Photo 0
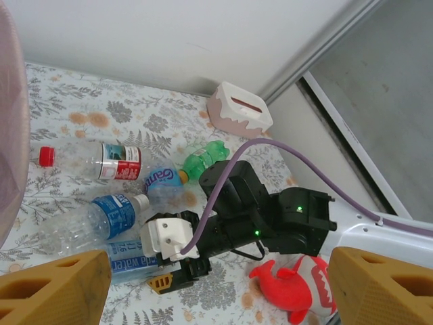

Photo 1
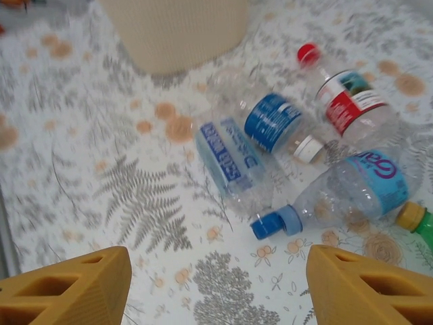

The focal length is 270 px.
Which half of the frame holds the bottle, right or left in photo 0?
left

